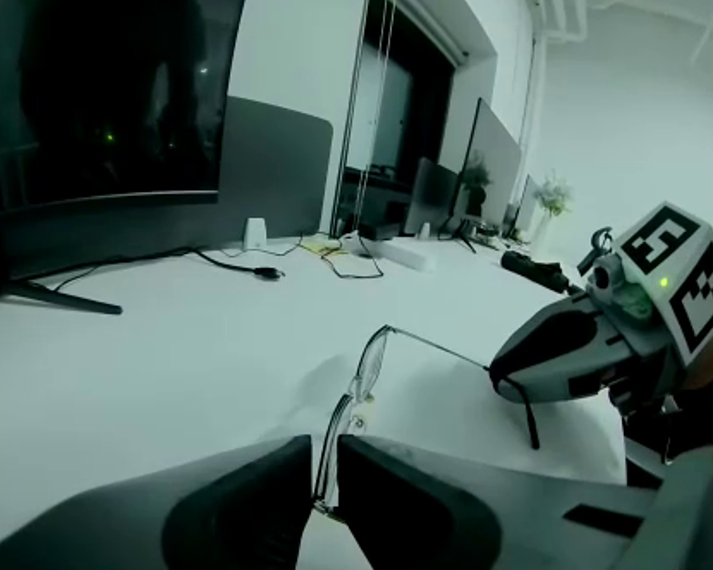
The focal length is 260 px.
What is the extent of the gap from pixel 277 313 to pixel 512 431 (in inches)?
10.15

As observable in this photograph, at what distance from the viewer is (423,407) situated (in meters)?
0.193

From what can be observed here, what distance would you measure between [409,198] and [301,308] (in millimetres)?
662

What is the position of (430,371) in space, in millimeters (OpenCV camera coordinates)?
(73, 82, 239)

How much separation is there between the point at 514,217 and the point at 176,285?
81.61 inches

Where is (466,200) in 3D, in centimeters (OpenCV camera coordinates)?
(37.6, -29.3, 85.6)

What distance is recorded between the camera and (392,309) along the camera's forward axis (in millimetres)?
346

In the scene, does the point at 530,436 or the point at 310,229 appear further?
the point at 310,229

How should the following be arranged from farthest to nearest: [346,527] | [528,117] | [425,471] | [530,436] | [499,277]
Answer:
[528,117] > [499,277] > [530,436] > [346,527] > [425,471]

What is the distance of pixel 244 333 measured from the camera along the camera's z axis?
0.759ft

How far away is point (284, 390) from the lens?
7.09 inches

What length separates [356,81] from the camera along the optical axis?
76.7 centimetres

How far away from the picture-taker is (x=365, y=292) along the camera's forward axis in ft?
1.251

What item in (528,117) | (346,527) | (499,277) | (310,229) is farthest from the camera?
(528,117)

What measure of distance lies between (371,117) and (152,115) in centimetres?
123.3

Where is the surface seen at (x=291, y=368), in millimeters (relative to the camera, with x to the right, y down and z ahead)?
(-54, 70, 205)

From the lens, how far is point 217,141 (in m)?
0.280

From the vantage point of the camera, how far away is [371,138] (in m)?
1.278

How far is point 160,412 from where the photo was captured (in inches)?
5.15

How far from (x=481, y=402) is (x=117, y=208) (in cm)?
42.5

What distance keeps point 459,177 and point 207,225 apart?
731 millimetres

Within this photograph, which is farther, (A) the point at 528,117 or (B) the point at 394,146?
(A) the point at 528,117

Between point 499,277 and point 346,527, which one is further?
point 499,277
